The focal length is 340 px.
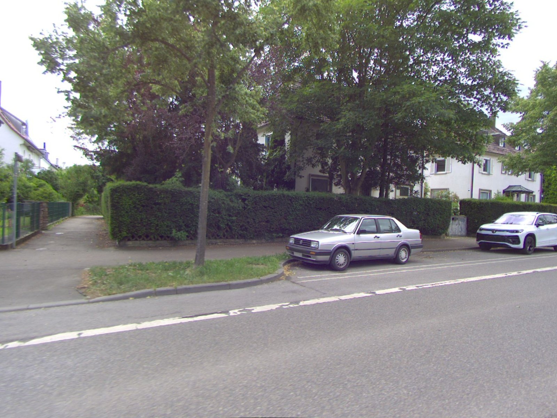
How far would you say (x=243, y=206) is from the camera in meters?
12.6

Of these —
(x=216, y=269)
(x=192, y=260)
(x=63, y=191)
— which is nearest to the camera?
(x=216, y=269)

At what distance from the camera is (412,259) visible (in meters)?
10.9

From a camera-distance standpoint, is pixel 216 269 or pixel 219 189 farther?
pixel 219 189

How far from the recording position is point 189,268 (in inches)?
285

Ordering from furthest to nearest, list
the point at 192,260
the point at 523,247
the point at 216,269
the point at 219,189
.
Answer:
the point at 523,247 > the point at 219,189 > the point at 192,260 > the point at 216,269

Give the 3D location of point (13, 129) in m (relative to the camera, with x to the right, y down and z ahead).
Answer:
(-23.24, -6.73, 29.51)

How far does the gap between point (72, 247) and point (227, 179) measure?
588 centimetres

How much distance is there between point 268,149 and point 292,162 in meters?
2.10

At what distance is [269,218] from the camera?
41.9ft

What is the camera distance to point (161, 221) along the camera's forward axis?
10804mm

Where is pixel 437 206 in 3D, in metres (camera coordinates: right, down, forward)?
(8.01, -0.12, 17.49)

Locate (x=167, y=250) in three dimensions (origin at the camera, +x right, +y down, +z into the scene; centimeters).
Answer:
(-322, 117, 986)

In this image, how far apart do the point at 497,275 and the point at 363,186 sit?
1275 cm

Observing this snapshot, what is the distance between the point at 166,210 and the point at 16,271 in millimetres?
4597

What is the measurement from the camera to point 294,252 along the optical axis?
9298 mm

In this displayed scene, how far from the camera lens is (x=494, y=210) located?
66.4 feet

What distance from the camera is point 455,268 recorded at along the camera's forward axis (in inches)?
365

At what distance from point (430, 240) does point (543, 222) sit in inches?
177

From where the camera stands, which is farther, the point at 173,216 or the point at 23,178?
the point at 23,178

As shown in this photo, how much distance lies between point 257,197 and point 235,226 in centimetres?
125

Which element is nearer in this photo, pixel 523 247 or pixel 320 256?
pixel 320 256

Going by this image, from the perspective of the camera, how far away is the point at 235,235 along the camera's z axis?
12643 millimetres
